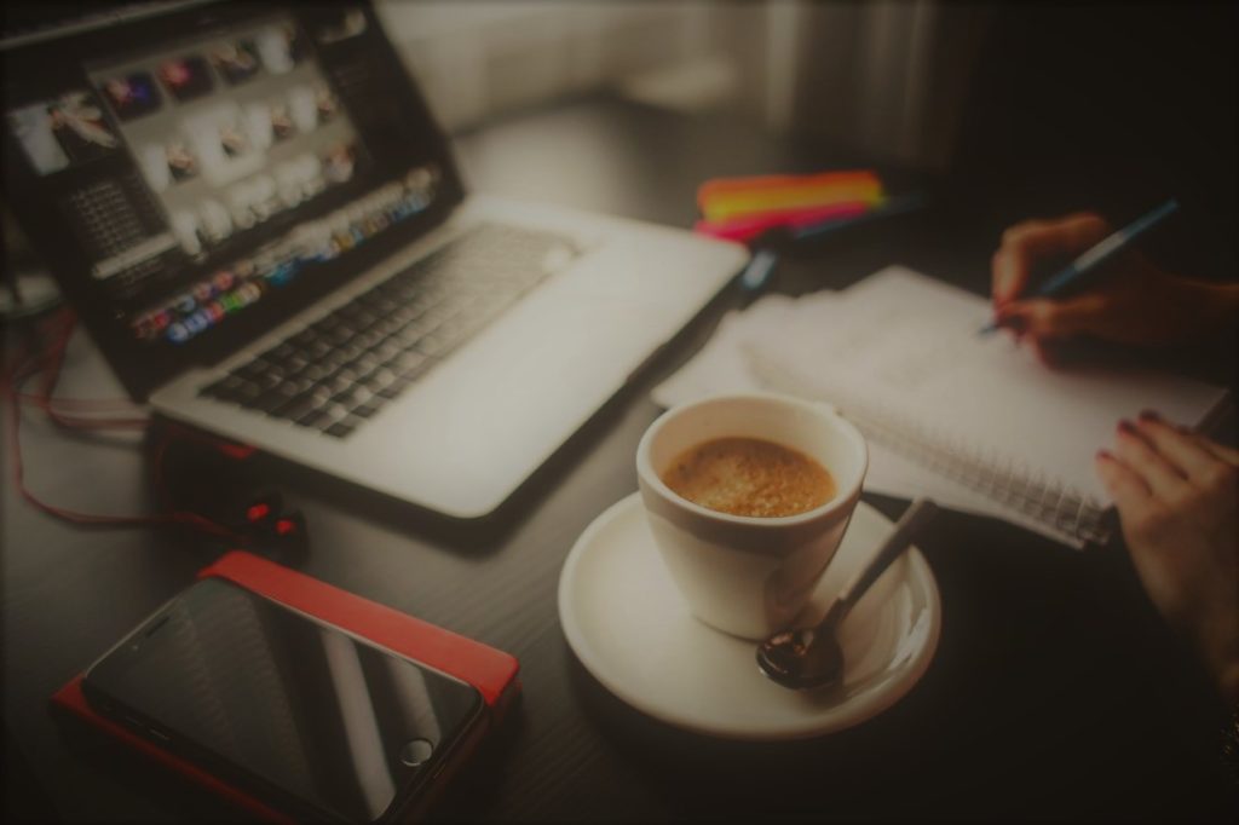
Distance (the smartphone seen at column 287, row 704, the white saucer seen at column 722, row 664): 161 mm
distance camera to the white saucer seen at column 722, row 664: 390 mm
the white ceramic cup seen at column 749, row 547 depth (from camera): 360 mm
